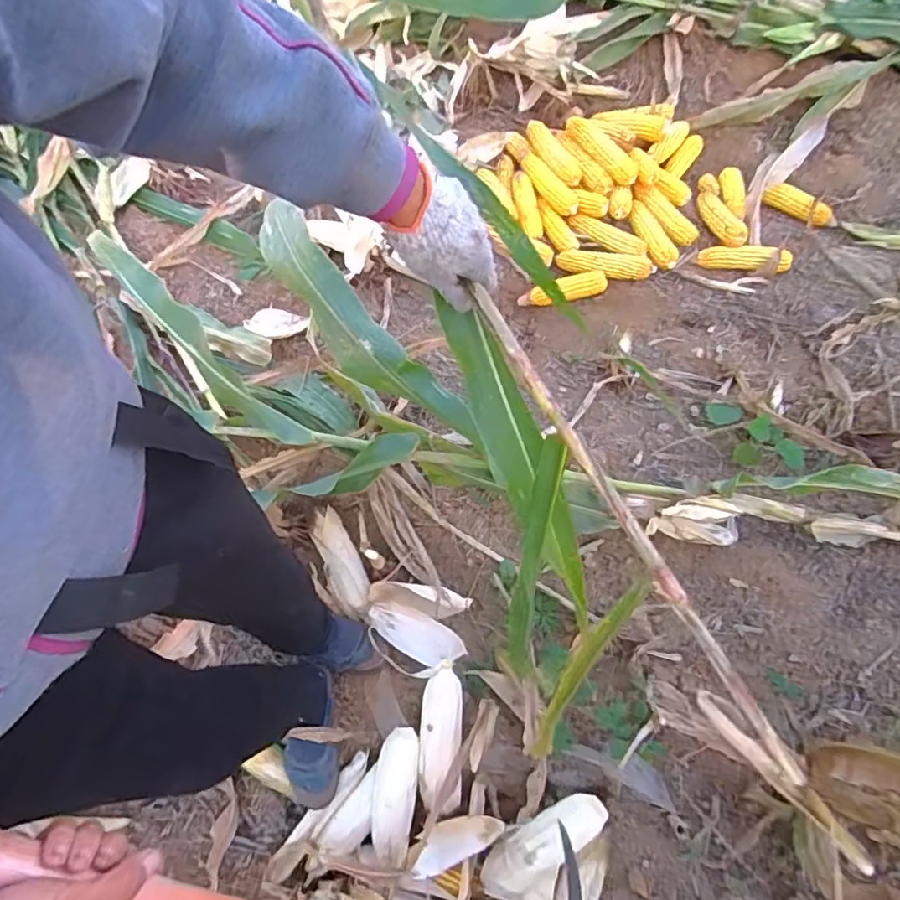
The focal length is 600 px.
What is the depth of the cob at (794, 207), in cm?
151.2
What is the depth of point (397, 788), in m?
0.95
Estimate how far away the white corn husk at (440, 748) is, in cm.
100.5
